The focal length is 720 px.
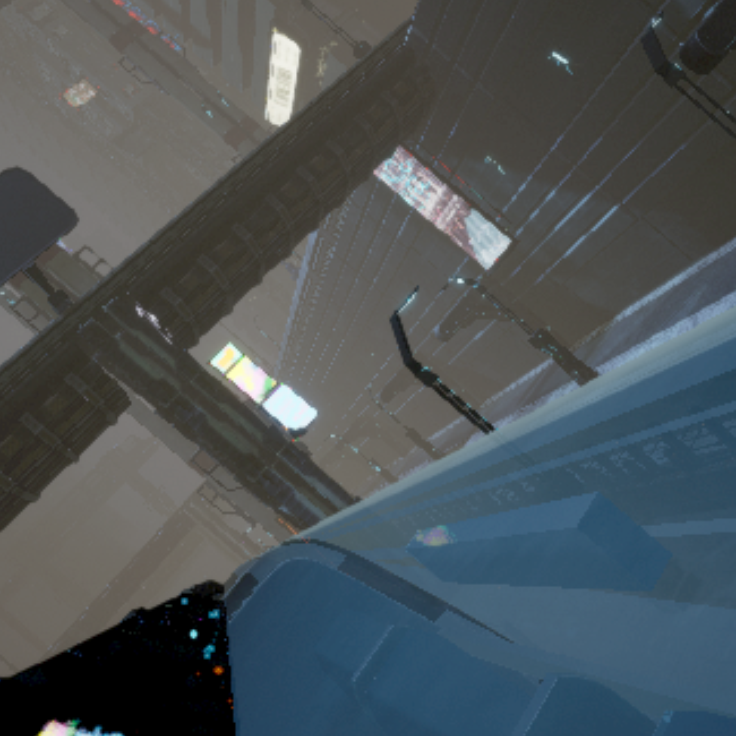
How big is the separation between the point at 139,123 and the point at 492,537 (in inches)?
3390

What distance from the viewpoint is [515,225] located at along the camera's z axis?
26.8 m

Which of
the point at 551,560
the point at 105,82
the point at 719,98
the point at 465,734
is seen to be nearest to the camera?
the point at 551,560

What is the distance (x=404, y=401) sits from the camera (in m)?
51.0

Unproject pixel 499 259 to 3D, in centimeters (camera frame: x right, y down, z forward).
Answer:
(516, -425, 2736)

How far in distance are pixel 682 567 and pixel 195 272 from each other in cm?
1458

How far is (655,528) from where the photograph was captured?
474 inches

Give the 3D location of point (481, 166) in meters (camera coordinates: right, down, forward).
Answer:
(4.22, -7.44, 25.83)

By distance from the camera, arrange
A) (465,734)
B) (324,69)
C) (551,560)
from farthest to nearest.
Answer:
(324,69)
(465,734)
(551,560)

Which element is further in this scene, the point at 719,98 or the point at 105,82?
the point at 105,82

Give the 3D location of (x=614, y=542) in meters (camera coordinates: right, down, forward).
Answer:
(0.64, 0.44, 1.82)

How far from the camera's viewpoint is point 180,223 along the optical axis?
1996 cm

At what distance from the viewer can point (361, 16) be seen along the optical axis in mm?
47541

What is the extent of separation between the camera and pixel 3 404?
60.2ft

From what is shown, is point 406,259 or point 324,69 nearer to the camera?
point 406,259

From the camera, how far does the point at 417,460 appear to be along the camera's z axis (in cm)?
4928

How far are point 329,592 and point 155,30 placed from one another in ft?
198

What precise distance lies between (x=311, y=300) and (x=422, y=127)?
24063mm

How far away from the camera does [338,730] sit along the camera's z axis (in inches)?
240

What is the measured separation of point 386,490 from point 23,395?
3670 centimetres

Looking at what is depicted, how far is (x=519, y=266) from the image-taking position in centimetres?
2876

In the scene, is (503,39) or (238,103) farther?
(238,103)

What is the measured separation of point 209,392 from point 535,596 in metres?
9.98
